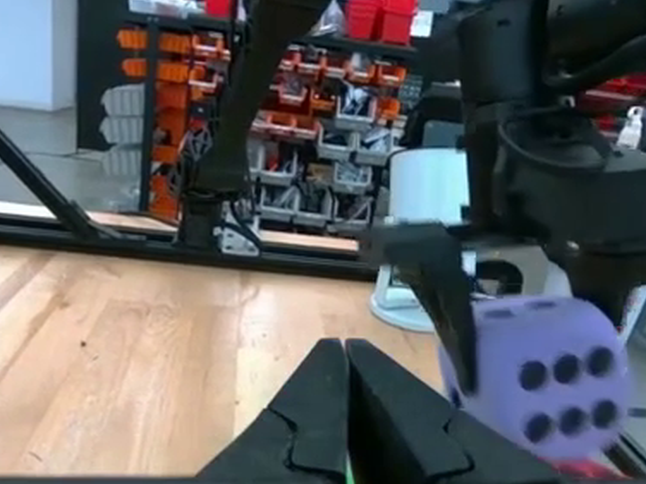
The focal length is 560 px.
Guess how far the point at column 164, row 43 is from the lens. (in m) 2.54
What's the depth of the point at column 16, row 167 in this frame? (in m) 0.66
Pick the nearer of the point at column 401, row 47 and the point at column 536, row 411. point at column 536, row 411
Estimate the camera's range to the point at column 150, row 38. (in m) 2.52
